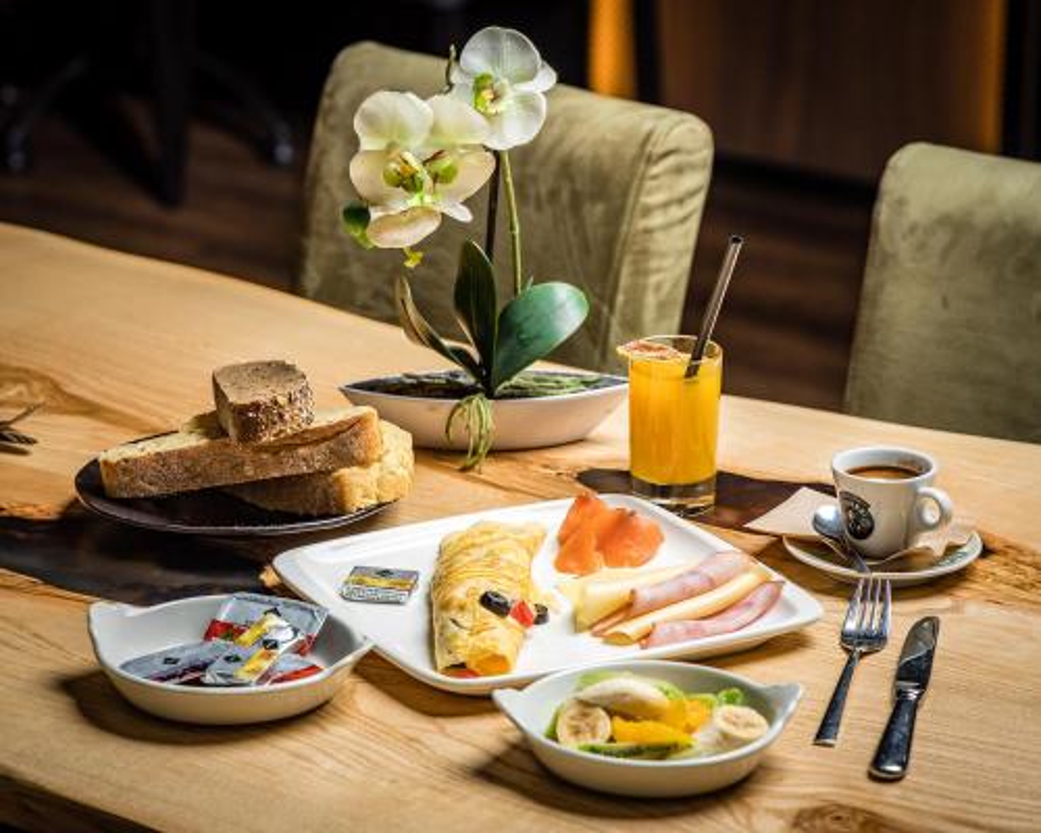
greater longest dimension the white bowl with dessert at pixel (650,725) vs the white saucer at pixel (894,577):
The white bowl with dessert.
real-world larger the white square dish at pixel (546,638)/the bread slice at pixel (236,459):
The white square dish.
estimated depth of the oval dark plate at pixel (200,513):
1.9m.
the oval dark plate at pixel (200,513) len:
0.2m.
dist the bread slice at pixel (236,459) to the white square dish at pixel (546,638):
0.3m.
